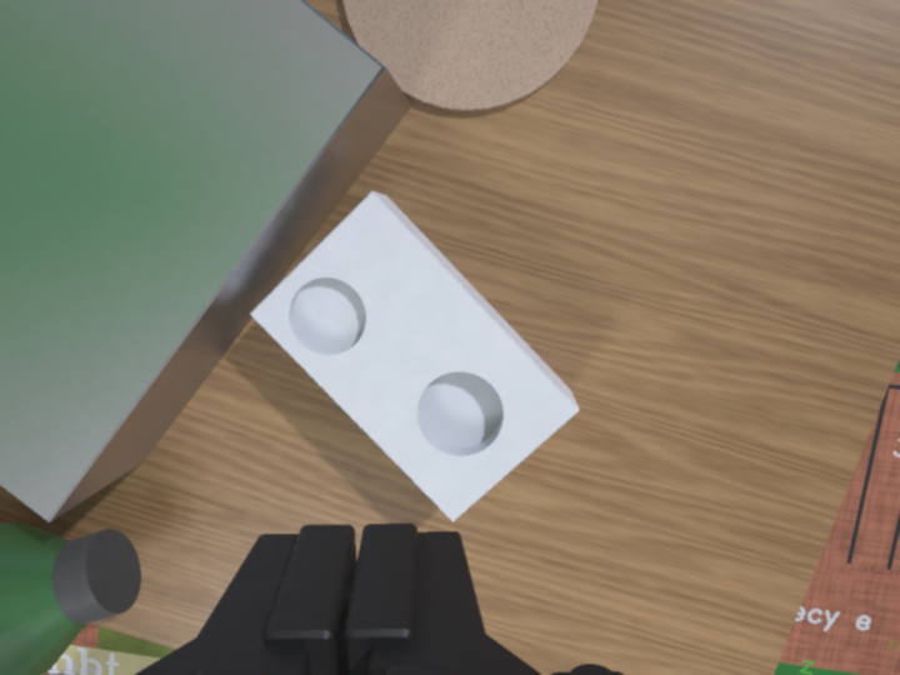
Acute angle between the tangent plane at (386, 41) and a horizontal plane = 0°
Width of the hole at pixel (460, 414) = 1.1 inches
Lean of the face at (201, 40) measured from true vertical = 90°
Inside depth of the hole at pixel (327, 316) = 0.2 inches
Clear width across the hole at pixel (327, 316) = 1.0 inches
